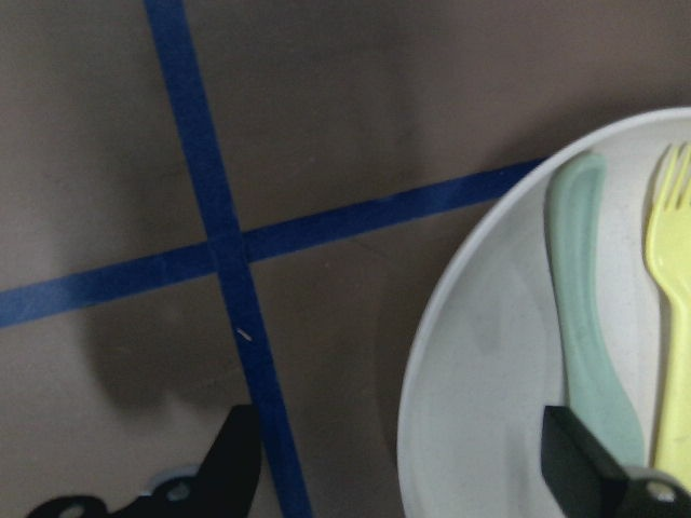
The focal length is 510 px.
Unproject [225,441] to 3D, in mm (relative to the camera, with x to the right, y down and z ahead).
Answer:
(-31, 44, 120)

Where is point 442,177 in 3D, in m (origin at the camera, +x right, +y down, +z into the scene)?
(0.031, -0.029, 0.179)

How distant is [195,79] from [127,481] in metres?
0.135

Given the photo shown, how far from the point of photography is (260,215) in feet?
0.543

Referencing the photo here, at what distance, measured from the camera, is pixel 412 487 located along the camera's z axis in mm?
181

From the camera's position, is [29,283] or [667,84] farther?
[667,84]

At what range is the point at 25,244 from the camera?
0.492ft

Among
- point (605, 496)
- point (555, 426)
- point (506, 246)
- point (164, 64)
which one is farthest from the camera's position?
point (506, 246)

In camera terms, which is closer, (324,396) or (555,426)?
(555,426)

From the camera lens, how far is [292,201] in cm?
16.7

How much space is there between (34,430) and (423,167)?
15.4 cm

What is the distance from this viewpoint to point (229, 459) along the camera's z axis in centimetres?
11.4

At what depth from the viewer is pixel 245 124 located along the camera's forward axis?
0.521 feet

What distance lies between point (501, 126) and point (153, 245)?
0.126m

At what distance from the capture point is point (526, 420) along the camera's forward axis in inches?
7.68

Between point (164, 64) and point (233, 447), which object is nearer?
point (233, 447)

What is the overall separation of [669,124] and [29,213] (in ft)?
0.686

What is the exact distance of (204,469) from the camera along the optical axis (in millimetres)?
108

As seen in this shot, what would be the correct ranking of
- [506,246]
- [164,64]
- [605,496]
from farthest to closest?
[506,246]
[164,64]
[605,496]

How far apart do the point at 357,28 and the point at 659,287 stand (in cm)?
14.9

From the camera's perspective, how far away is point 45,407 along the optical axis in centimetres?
16.0

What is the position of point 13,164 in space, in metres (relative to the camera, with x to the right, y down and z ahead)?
(-0.098, -0.027, 0.145)

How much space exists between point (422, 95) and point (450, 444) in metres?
0.126
